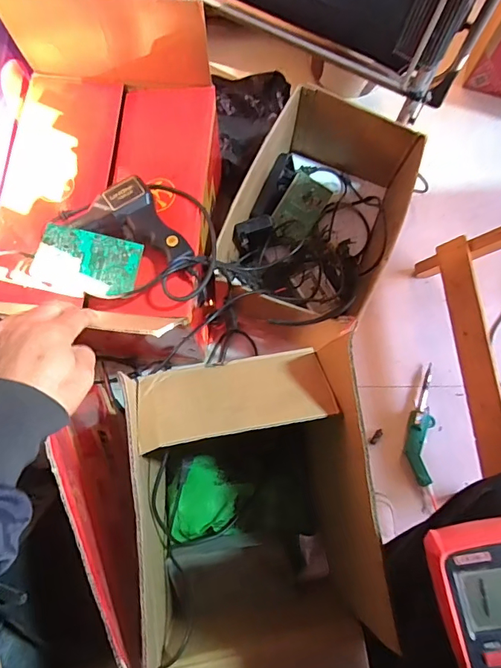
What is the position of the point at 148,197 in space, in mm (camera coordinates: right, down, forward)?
(-140, -187, 602)

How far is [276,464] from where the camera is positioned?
2.286ft

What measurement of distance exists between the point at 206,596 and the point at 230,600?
1.27 inches

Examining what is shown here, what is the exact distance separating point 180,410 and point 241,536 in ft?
0.748

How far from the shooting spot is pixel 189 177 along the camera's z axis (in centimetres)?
64.5

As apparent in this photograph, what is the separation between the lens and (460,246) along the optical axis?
79.6 cm

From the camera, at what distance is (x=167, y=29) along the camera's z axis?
572 millimetres

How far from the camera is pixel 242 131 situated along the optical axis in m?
0.955

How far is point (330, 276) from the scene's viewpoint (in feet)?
2.721

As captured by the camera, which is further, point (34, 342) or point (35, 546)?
point (35, 546)

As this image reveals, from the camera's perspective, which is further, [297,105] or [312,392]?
[297,105]

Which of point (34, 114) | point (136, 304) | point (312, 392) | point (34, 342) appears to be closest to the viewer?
point (34, 342)

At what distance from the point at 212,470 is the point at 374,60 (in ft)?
2.334

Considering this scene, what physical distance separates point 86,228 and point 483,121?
931mm

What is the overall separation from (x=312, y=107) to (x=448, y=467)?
0.704 m

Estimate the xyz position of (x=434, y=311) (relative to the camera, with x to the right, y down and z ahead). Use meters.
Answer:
(0.365, -0.044, 0.874)

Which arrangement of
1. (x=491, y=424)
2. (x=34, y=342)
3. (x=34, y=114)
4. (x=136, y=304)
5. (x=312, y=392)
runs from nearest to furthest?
(x=34, y=342)
(x=312, y=392)
(x=136, y=304)
(x=34, y=114)
(x=491, y=424)

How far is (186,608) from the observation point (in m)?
0.572

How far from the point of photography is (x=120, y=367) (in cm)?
83.8

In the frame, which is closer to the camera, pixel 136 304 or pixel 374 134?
pixel 136 304

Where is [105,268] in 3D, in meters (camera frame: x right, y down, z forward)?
(-0.190, -0.086, 0.577)

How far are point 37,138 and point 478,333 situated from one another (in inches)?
30.43

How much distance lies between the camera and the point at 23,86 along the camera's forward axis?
0.682 metres
